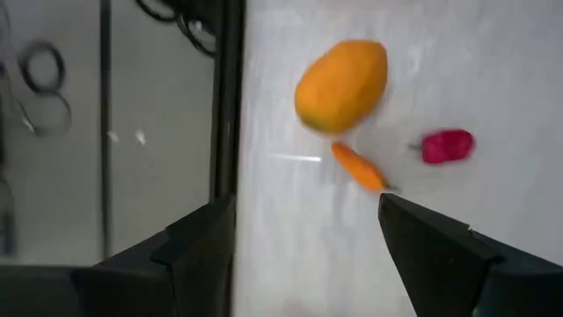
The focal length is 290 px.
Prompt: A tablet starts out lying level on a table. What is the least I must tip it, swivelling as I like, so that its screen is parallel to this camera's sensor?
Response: 18 deg

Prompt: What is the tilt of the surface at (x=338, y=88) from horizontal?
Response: 14 deg

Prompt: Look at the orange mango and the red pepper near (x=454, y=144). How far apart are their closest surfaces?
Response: 0.039m

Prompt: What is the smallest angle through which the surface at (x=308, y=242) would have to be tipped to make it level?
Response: 0 deg

